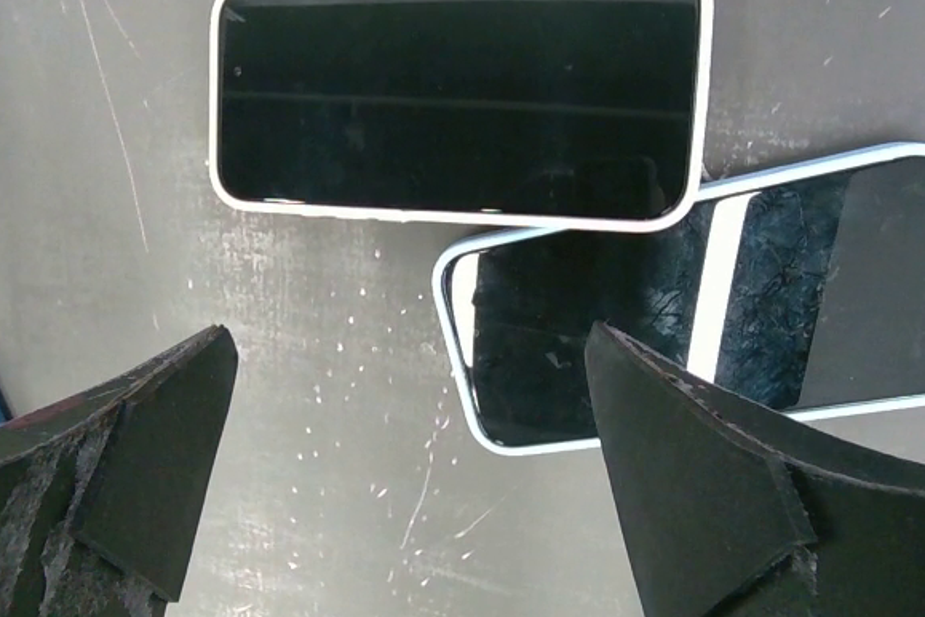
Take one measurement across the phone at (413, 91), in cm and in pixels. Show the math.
Actual size ≈ 15.0 cm
Edge pixels: (211, 91), (706, 91)
Size in pixels = 706 - 211 = 495 px
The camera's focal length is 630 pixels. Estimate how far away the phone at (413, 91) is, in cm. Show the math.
Depth = focal length · actual size / size in pixels = 630 · 15.0 / 495 = 19.1 cm
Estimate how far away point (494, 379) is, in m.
0.208
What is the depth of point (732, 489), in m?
0.080
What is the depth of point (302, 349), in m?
0.235
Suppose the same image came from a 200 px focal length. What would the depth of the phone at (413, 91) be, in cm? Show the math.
Depth = focal length · actual size / size in pixels = 200 · 15.0 / 495 = 6.1 cm
